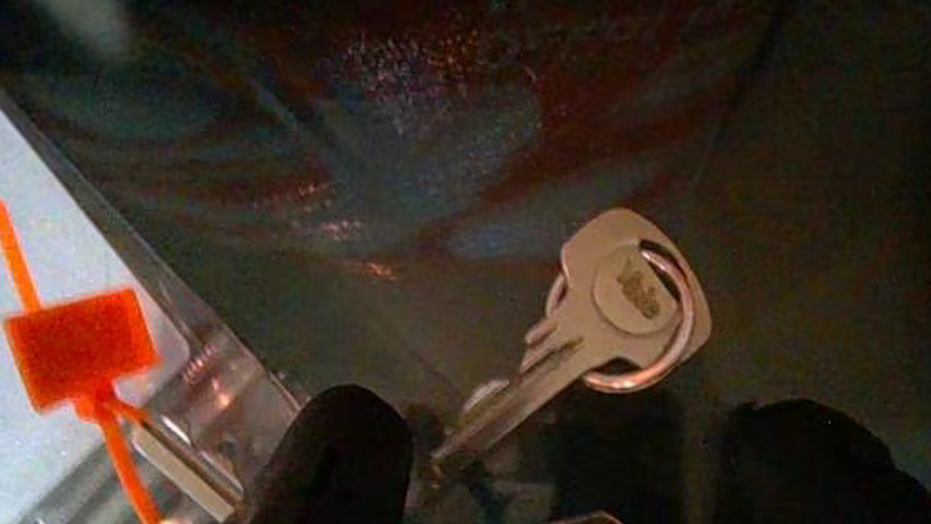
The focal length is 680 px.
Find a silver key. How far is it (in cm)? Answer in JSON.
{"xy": [613, 312], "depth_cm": 10.4}
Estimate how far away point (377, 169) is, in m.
0.126
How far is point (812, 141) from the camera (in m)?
0.113
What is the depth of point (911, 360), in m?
0.111
